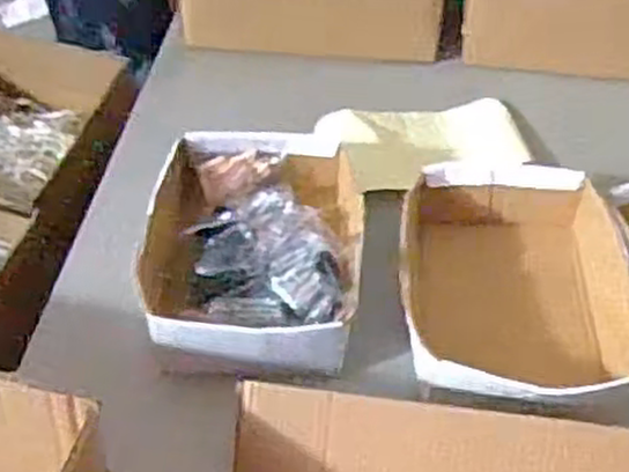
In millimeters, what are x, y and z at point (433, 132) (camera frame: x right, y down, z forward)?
(132, -116, 971)

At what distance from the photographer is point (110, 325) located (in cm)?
86.0

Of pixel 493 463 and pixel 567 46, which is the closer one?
pixel 493 463

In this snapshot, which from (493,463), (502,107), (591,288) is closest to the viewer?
(493,463)

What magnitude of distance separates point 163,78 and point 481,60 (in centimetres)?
38.8

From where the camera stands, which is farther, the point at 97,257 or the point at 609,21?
the point at 609,21

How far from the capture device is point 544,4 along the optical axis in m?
1.028

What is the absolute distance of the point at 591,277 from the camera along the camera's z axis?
815 mm

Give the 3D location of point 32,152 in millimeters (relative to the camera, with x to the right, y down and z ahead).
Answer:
(-403, -120, 1243)

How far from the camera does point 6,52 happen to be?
4.461 ft

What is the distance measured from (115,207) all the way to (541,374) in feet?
1.508

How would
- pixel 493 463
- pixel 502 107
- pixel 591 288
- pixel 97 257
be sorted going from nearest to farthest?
pixel 493 463 → pixel 591 288 → pixel 97 257 → pixel 502 107

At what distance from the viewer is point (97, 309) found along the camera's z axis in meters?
0.861

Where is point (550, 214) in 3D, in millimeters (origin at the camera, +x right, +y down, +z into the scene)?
(238, -22, 875)

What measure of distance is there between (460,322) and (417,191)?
0.434ft

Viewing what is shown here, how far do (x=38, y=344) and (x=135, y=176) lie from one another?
0.706 feet

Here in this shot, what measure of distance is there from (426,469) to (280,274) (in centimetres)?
23.7

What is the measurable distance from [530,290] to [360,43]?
42.0 cm

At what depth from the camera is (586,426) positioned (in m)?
0.600

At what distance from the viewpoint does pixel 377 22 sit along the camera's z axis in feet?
3.527

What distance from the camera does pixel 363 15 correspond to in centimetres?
107.2

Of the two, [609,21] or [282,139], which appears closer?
[282,139]

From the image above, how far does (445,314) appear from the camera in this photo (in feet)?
2.675
